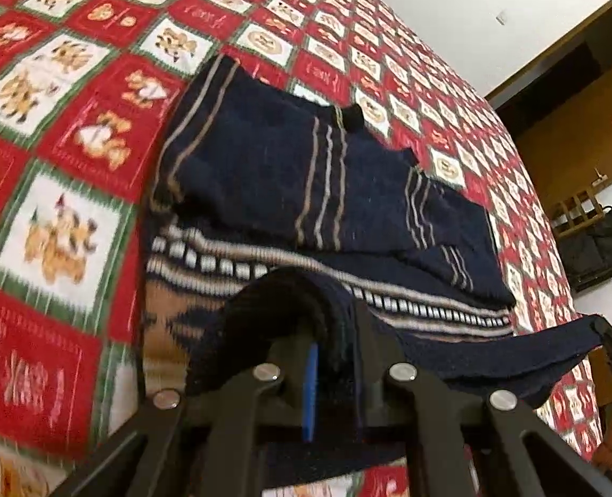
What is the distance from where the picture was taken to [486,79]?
1954 millimetres

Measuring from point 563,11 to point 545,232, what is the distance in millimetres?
1973

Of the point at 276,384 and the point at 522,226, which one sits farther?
the point at 522,226

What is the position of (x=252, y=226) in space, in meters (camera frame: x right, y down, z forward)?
(-0.040, -0.016, 0.239)

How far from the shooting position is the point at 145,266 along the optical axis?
7.36 inches

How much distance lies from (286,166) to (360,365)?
223mm

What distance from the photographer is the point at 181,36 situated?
0.991 feet

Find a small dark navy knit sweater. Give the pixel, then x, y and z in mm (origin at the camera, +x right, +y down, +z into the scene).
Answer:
[323,188], at (16, -55, 293)

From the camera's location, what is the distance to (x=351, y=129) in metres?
0.372

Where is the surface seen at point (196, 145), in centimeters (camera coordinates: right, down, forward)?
(-8.5, -7.7, 23.1)

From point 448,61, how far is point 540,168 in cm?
128.6

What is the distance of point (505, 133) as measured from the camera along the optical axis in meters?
1.094

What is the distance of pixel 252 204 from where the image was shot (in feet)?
0.790

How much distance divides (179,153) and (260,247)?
0.091 meters

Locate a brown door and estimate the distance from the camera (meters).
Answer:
(605, 119), 1.707 meters

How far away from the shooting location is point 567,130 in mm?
2071

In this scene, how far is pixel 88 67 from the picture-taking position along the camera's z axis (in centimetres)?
21.8

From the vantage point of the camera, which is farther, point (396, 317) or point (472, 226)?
point (472, 226)

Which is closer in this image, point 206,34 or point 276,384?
point 276,384

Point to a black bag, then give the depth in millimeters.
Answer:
(595, 247), 1628 millimeters
